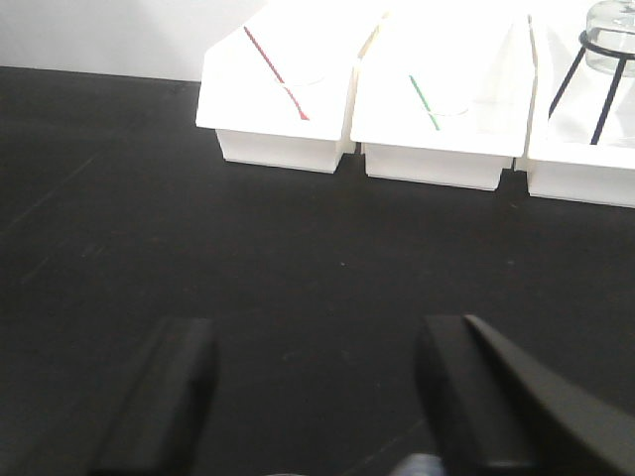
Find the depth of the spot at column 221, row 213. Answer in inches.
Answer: Approx. 18.3 inches.
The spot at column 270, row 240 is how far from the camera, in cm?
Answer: Approx. 43.2 centimeters.
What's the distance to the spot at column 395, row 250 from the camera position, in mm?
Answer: Approx. 419 millimeters.
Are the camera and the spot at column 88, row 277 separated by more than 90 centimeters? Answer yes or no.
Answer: No.
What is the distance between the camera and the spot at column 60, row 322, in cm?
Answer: Approx. 36.5 centimeters.
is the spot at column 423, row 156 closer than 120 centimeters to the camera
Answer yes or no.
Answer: Yes.
